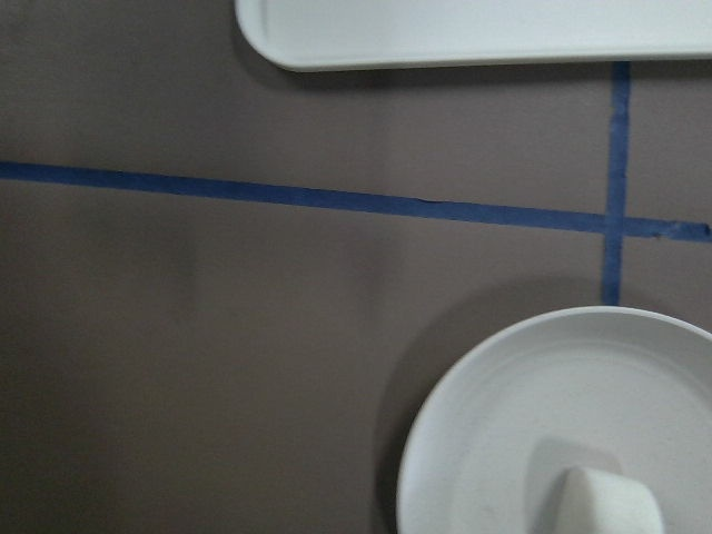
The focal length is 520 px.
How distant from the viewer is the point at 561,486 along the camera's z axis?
267 mm

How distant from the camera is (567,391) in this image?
0.879 feet

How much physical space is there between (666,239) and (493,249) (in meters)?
0.090

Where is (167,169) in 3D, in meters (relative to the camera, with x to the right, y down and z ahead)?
(-0.105, -0.056, 0.288)

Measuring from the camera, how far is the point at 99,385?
0.287 m

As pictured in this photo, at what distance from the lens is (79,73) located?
29.3cm

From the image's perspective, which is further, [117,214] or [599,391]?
[117,214]

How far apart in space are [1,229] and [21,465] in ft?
0.438

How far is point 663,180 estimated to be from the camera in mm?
272

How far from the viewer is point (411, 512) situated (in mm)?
251

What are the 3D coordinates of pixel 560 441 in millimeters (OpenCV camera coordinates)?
(105, 89, 268)

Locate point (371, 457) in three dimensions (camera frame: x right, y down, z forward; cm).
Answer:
(0.8, 10.0, 27.6)

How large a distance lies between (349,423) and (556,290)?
0.131 m

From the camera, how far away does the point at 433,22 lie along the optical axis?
27.9cm

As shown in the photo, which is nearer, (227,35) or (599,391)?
(599,391)

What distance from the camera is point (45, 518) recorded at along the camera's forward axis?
0.287 metres

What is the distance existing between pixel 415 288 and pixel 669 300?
132 millimetres

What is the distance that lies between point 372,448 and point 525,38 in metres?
0.233

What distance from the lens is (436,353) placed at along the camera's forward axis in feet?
0.905

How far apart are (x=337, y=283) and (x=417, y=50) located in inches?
5.21
